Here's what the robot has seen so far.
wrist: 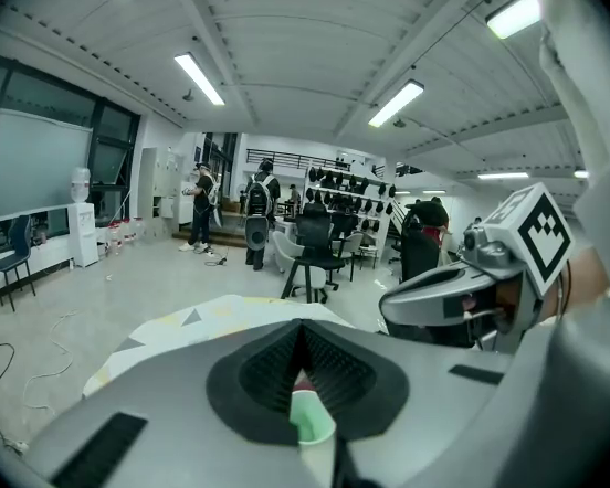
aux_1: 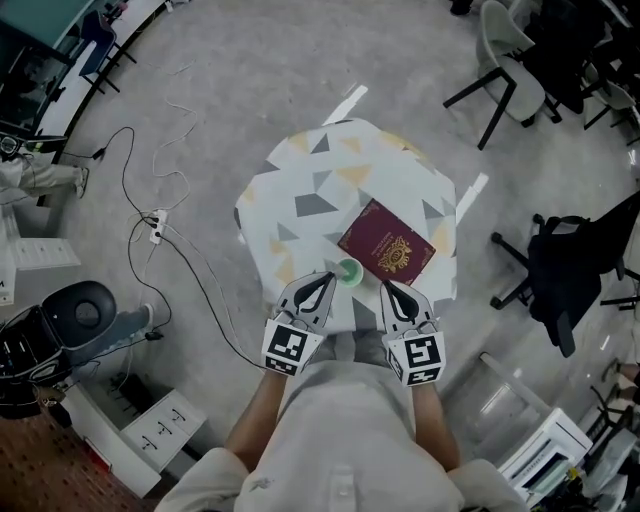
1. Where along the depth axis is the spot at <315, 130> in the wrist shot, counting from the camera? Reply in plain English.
Somewhere near 338 centimeters.
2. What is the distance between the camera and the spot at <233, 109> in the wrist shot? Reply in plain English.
263 centimeters.
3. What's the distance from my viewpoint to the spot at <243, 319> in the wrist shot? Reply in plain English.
About 41 centimeters from the camera.
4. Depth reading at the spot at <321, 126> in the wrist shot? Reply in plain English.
About 321 centimeters.
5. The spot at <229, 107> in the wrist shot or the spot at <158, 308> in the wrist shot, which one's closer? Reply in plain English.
It looks like the spot at <158, 308> in the wrist shot is nearer.
